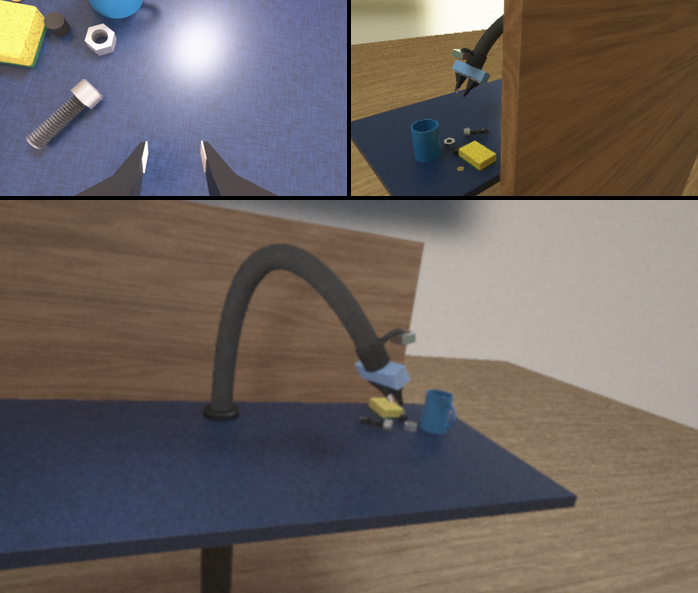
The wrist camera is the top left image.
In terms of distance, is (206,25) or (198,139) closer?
(198,139)

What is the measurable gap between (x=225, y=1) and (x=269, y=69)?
0.120 m

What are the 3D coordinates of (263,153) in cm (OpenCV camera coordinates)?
(11.3, 7.1, 25.7)

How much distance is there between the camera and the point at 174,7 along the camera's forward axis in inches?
11.49

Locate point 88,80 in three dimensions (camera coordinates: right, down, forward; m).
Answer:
(-0.107, -0.022, 0.256)

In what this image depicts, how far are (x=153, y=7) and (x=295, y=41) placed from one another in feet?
0.699

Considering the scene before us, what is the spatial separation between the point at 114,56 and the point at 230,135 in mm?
182

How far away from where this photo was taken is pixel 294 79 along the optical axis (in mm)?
285

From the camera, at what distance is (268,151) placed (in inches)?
10.19

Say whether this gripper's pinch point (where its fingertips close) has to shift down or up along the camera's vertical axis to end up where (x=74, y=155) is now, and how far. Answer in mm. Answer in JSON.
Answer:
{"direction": "down", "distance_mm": 33}

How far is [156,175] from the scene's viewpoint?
0.239m

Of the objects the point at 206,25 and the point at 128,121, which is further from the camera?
the point at 206,25

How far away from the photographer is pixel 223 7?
0.985ft

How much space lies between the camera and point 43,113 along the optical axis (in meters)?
0.241

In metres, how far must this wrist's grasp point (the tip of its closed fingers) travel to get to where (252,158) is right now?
0.159

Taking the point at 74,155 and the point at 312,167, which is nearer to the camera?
the point at 74,155

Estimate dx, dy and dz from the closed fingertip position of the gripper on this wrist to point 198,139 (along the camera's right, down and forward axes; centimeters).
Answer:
(3.0, 1.8, 11.7)

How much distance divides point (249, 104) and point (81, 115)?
0.700 ft

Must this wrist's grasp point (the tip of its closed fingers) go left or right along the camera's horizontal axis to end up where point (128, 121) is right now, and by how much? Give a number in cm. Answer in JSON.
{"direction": "left", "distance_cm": 5.6}

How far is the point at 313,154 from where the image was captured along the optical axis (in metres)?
0.264

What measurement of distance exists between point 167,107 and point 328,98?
0.742ft

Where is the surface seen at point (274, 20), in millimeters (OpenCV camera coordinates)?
(150, -116, 304)

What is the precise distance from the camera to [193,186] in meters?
0.240

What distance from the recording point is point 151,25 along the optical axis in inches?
11.08

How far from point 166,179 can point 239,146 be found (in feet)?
0.327
